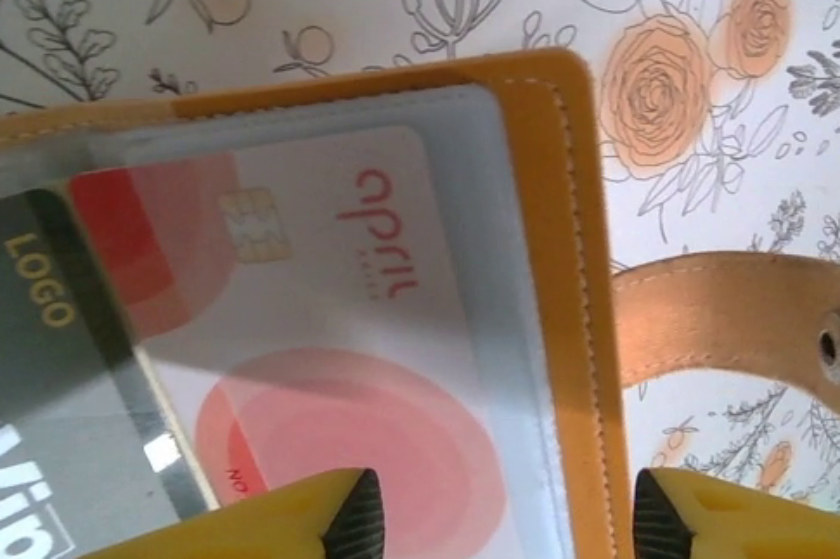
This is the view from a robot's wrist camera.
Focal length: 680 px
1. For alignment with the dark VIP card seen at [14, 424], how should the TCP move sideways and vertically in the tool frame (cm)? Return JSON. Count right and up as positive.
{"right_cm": -7.4, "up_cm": 0.5}
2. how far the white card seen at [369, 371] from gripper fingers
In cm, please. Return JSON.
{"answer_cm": 2.8}
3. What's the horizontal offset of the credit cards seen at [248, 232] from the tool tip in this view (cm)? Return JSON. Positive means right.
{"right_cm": -3.7}
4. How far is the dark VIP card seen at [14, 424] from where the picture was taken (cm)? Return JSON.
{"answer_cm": 10.0}
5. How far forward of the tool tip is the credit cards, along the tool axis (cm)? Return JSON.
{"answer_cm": 1.7}
